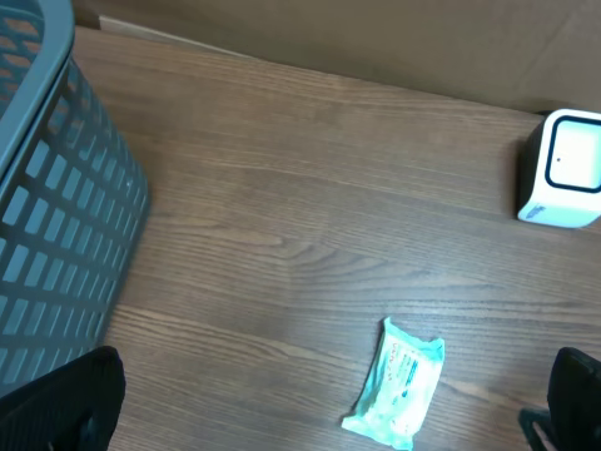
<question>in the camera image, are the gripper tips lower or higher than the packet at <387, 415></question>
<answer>higher</answer>
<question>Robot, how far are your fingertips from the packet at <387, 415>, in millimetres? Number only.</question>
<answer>378</answer>
